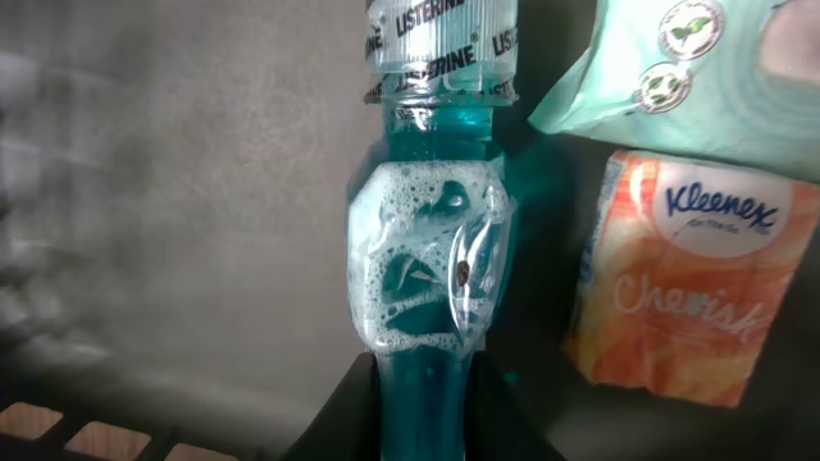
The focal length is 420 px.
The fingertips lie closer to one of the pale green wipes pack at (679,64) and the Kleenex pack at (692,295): the Kleenex pack.
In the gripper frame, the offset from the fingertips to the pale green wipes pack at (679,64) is 73 millimetres right, 64 millimetres up and 50 millimetres forward.
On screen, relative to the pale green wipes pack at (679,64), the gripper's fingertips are lower.
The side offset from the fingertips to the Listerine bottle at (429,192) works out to 4 millimetres right.
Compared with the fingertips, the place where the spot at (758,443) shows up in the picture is lower.
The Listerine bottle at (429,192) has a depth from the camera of 73 millimetres.
